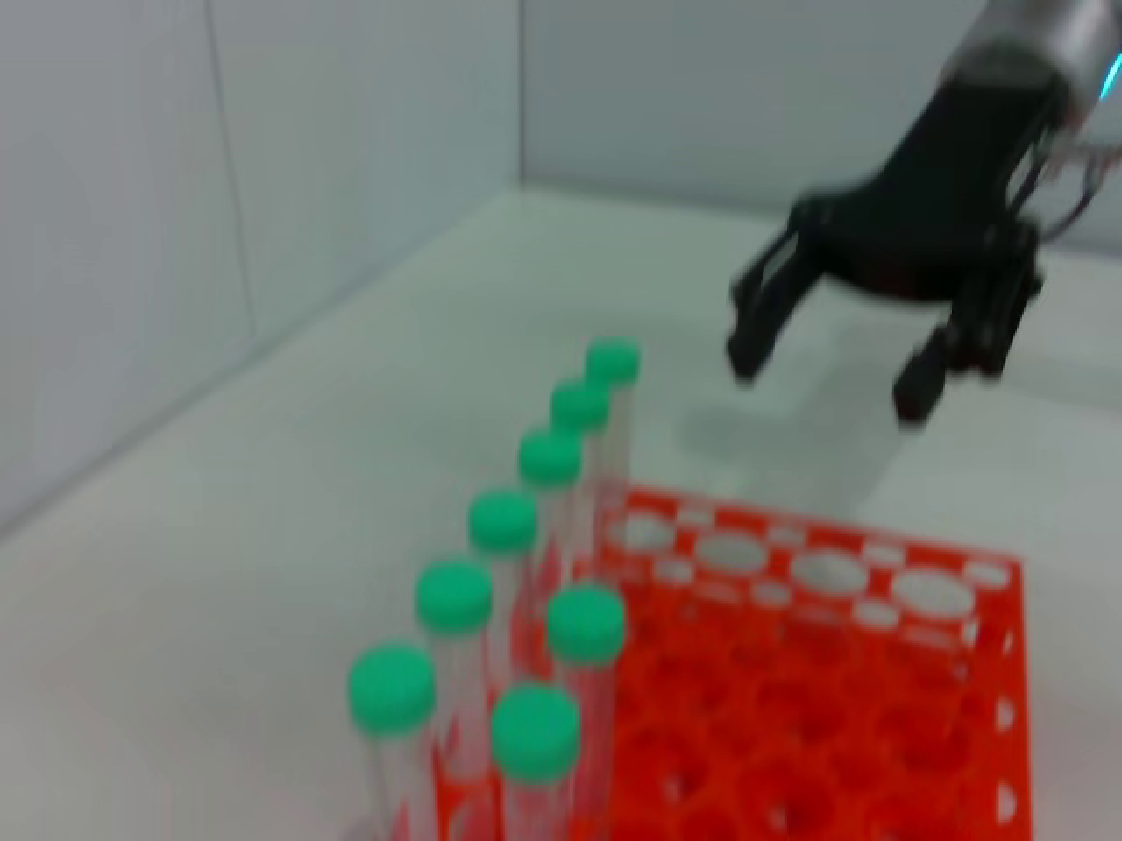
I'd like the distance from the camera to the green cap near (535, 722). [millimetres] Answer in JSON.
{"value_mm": 242}
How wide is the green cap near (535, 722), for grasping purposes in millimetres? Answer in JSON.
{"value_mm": 19}
